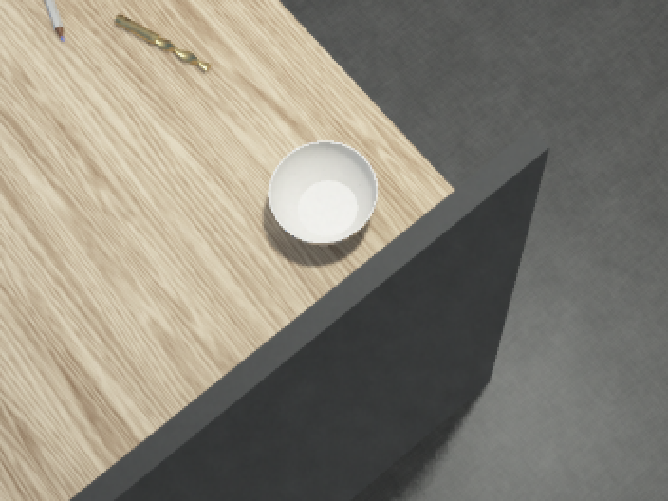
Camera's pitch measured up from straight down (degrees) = 19
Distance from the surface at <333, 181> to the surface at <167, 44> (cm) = 22.9
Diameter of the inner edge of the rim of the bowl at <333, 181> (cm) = 9.9
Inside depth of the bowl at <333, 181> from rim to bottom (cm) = 4.5
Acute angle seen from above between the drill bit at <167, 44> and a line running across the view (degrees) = 32
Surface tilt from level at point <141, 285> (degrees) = 0
